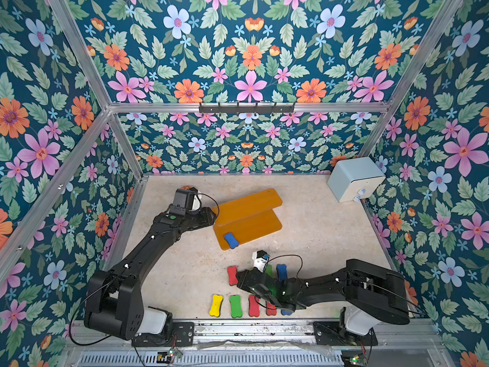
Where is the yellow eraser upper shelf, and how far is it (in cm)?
(217, 300), 81.2 cm
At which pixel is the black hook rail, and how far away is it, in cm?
(219, 109), 93.6 cm
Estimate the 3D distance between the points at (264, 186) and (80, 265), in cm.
86.9
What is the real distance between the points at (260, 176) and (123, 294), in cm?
94.4
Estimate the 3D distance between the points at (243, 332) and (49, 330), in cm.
60.1
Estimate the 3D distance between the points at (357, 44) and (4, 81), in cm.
105.8
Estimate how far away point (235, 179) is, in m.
1.215
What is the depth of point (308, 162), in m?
1.216
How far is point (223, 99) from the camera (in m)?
0.945
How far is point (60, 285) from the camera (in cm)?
73.1
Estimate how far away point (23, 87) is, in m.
0.605
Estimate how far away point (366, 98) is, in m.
0.939
